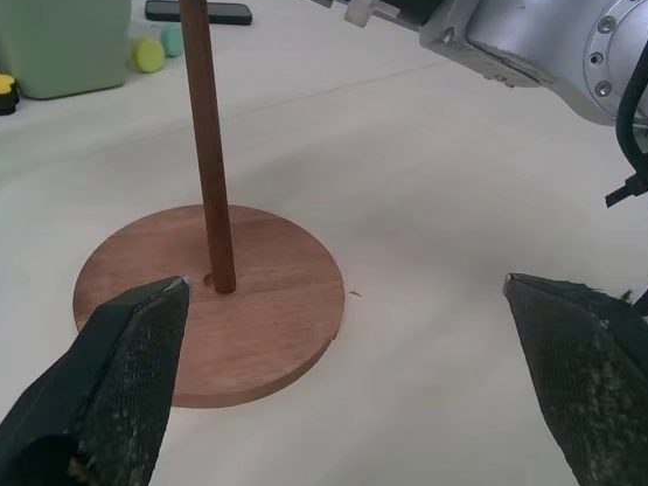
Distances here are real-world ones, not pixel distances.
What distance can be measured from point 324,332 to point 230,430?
6.4cm

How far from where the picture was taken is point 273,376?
20.6 centimetres

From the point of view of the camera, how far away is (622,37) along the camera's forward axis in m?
0.188

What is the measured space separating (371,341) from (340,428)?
53mm

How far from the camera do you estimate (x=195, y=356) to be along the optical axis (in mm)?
208

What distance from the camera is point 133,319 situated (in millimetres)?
72

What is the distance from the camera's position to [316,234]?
0.305 meters

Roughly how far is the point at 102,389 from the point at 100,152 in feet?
1.103

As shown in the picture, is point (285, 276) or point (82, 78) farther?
point (82, 78)

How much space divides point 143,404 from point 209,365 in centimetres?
13.9

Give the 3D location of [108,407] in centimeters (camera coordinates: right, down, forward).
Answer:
(-2.9, 2.2, 6.1)

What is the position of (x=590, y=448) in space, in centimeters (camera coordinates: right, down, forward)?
(4.2, 3.3, 7.3)

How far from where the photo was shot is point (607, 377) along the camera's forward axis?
0.069m

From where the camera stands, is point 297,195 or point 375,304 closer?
point 375,304

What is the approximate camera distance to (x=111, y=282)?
234mm

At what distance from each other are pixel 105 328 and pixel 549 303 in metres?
0.077

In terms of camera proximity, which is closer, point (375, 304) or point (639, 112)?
point (639, 112)

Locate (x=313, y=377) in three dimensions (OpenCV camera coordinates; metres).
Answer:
(-0.005, 0.065, 0.220)

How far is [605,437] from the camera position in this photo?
0.229 ft

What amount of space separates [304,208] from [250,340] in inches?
5.07

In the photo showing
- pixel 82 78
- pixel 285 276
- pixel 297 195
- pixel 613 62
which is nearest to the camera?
pixel 613 62

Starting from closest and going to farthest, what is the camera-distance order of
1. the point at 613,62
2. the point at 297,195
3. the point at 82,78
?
the point at 613,62, the point at 297,195, the point at 82,78

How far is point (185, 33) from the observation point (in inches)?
6.55
